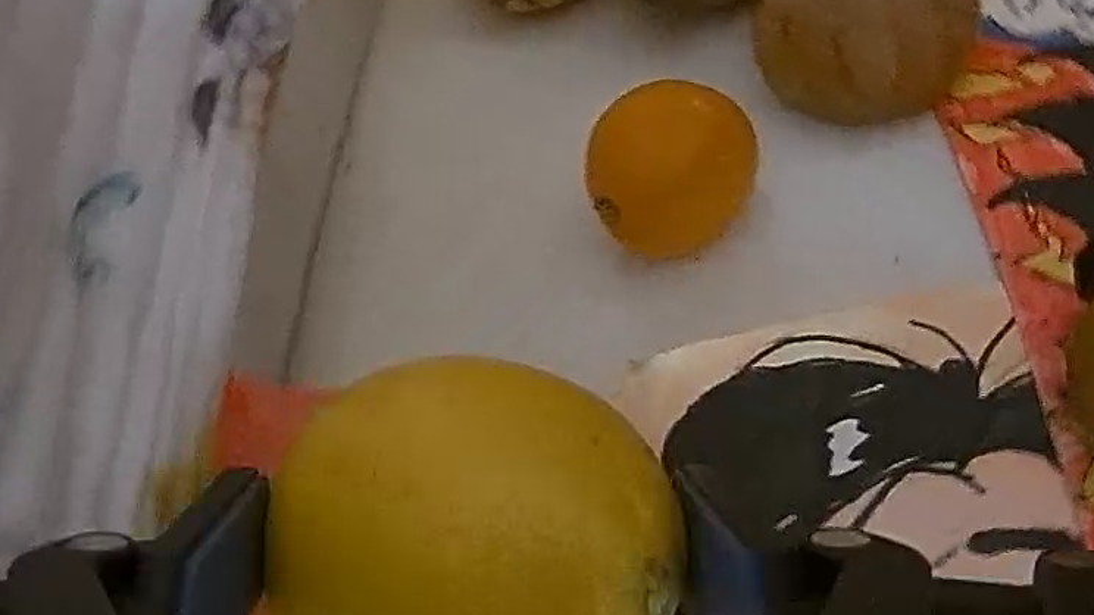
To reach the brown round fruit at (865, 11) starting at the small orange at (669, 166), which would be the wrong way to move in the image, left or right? left
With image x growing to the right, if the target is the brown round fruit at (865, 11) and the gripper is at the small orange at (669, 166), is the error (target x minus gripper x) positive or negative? positive
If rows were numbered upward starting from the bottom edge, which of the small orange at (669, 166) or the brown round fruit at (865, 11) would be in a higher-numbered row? the brown round fruit
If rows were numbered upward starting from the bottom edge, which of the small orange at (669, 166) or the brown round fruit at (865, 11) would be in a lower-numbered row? the small orange
